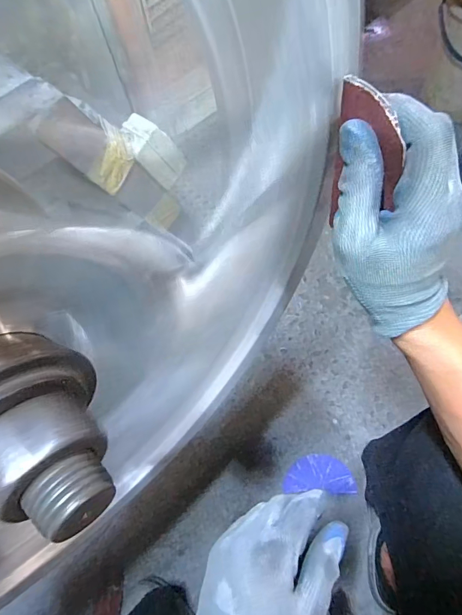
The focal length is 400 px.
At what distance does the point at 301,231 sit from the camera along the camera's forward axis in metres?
0.349

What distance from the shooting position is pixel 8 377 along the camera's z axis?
19.2 cm

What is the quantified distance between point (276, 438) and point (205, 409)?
0.436m

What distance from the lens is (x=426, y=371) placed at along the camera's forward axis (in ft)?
0.976

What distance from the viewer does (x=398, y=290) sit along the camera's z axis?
27.1cm

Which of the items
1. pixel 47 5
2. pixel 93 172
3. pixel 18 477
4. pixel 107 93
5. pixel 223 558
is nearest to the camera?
pixel 18 477

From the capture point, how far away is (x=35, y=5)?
2.899ft

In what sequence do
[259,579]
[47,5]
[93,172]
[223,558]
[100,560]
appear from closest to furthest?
[259,579] → [223,558] → [93,172] → [100,560] → [47,5]

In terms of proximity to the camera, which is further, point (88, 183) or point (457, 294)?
point (457, 294)

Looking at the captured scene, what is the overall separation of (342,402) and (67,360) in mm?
744

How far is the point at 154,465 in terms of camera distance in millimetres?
432

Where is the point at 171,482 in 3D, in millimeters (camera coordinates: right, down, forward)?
(-122, 364, 811)

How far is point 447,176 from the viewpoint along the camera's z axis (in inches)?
8.75

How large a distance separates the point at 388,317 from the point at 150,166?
1.249 ft

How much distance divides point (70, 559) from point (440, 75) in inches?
58.58

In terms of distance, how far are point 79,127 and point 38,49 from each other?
0.662 meters

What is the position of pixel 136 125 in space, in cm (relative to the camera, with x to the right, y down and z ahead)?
(-11.8, -22.5, 51.9)

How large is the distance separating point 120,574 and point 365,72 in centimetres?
161.2

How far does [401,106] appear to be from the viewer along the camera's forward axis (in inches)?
8.73

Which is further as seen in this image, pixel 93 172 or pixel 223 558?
pixel 93 172

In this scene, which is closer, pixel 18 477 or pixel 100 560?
pixel 18 477

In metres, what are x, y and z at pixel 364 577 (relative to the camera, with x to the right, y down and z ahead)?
(0.241, 0.491, 0.688)

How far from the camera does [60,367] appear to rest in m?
0.212
